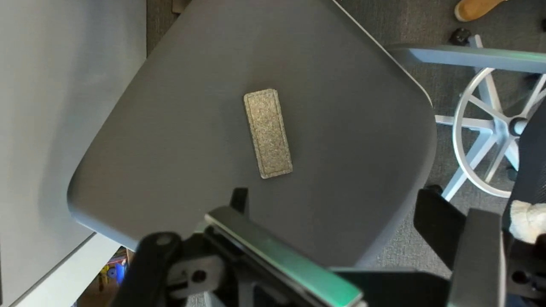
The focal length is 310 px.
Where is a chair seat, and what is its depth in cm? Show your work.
Position in the image: (191, 128)
Edge pixels: (110, 113), (436, 142)
Span in pixels = sqrt((436 - 110)**2 + (142 - 113)**2) = 327 px
Real span ~ 50.9 cm
Distance from the camera = focal length * real span / span in pixels = 310 * 50.9 / 327 = 48.3 cm
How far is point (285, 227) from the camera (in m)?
0.49
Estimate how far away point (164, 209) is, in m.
0.48
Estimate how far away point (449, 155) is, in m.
1.24
